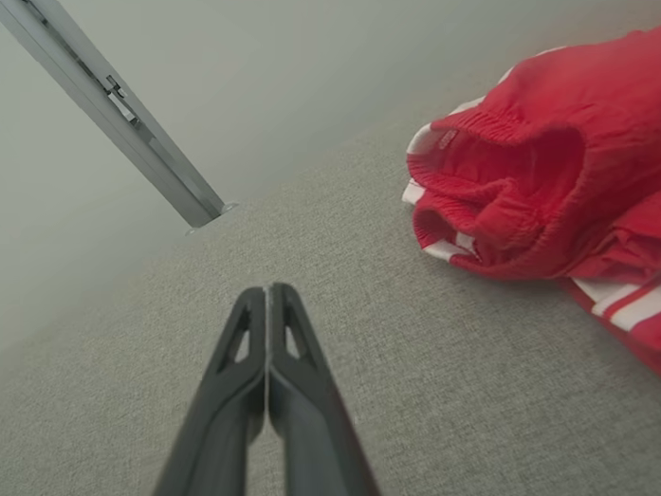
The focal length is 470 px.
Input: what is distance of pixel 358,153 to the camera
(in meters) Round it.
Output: About 0.41m.
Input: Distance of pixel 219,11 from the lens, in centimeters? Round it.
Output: 62cm from the camera.
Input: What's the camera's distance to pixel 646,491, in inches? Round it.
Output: It's about 6in away.
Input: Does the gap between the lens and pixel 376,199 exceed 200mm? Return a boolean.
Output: true
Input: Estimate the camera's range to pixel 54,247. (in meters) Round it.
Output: Roughly 0.77m.
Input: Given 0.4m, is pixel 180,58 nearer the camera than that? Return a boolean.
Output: false
